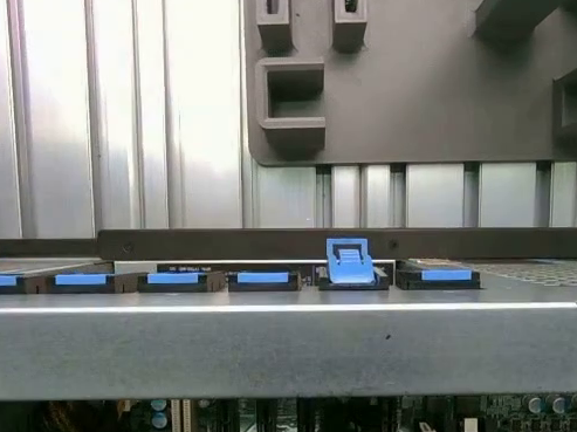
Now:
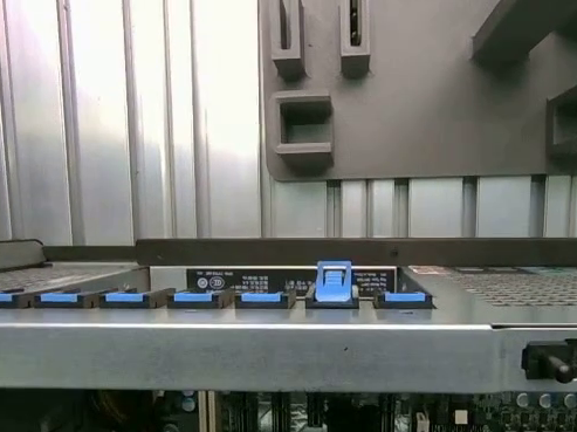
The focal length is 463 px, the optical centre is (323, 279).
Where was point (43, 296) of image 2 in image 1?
out of view
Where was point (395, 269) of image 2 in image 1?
[393, 263]
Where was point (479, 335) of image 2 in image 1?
[561, 315]
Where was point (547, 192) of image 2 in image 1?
[552, 181]
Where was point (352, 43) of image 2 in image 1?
[347, 9]
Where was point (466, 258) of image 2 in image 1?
[471, 250]
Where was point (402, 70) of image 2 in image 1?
[398, 45]
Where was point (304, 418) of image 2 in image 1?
out of view
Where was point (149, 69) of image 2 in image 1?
[114, 39]
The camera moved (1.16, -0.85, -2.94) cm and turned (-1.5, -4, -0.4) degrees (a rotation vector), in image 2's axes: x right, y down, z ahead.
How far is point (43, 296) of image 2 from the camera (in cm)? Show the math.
In image 1: out of view, so can't triangulate
Depth ≈ 13.7 cm
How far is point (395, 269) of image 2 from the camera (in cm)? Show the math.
In image 1: (393, 263)
Lens distortion: small
Without the rotation = (393, 263) rotated by (1.5, 4, 0.4) degrees = (427, 251)
Disparity in x = 427 − 395 = 32 px
Pixels from centre = 427 − 323 = 104 px
Depth = (focal length × move right − pixels from centre × move ahead) / disparity = (463 × 1.16 − 104 × (-2.94)) / 32 = (537.08 − (-305.76)) / 32 = 842.84 / 32 = 26.3 cm
